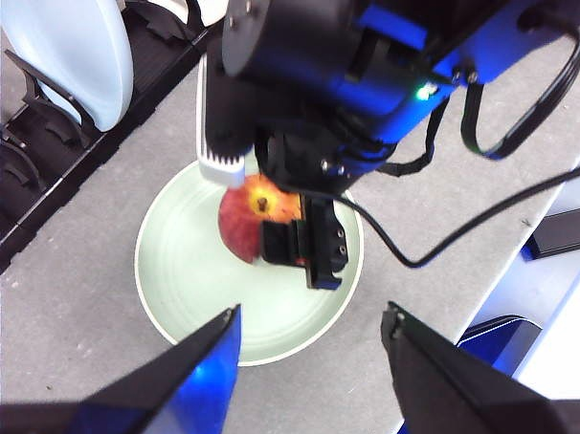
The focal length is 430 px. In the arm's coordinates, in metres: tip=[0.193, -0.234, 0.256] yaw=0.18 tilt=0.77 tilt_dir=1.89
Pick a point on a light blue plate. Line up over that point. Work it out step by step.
Light blue plate: at (80, 53)
Where the gripper would land: (357, 387)
Offset right in the image ≈ -0.249 m
Offset up in the image ≈ 0.302 m
Image right, in the arm's axes = (cos(yaw), sin(yaw)) = (cos(0.18), sin(0.18)) = (0.984, 0.179)
Image up, in the arm's axes = (-sin(yaw), cos(yaw)) = (-0.179, 0.984)
Move = offset right × image right + offset up × image up = -0.249 × (0.984, 0.179) + 0.302 × (-0.179, 0.984) = (-0.299, 0.253) m
Goal = tip + move = (0.193, -0.234) + (-0.299, 0.253) = (-0.106, 0.019) m
Distance to move = √((-0.299)² + 0.253²) = 0.392 m
Lined up already (within 0.02 m)? 0.392 ≥ 0.02, so no
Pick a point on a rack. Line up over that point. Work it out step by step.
Rack: at (56, 162)
Where the gripper would land: (357, 387)
Offset right in the image ≈ -0.290 m
Offset up in the image ≈ 0.214 m
Image right, in the arm's axes = (cos(yaw), sin(yaw)) = (cos(0.18), sin(0.18)) = (0.984, 0.179)
Image up, in the arm's axes = (-sin(yaw), cos(yaw)) = (-0.179, 0.984)
Move = offset right × image right + offset up × image up = -0.290 × (0.984, 0.179) + 0.214 × (-0.179, 0.984) = (-0.324, 0.159) m
Goal = tip + move = (0.193, -0.234) + (-0.324, 0.159) = (-0.131, -0.075) m
Distance to move = √((-0.324)² + 0.159²) = 0.361 m
Lined up already (within 0.02 m)? 0.361 ≥ 0.02, so no
